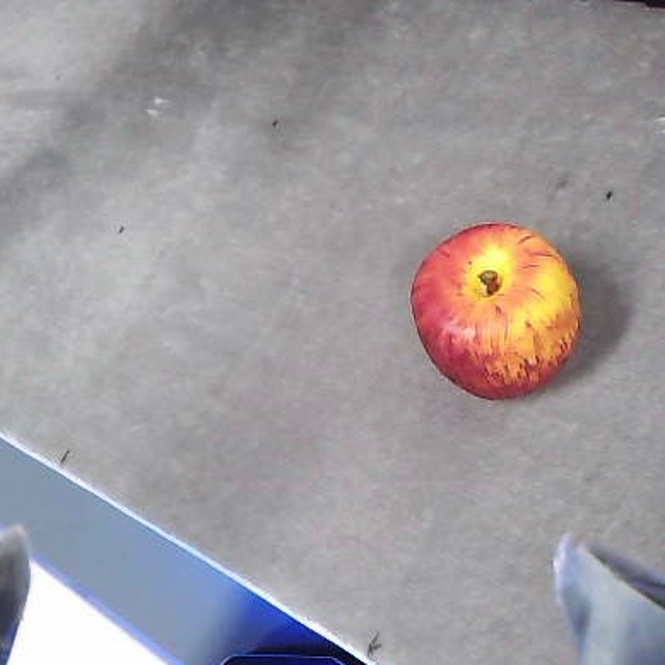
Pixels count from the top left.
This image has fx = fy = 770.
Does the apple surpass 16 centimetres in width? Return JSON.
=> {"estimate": false}
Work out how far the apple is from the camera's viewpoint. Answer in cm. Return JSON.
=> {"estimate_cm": 31}
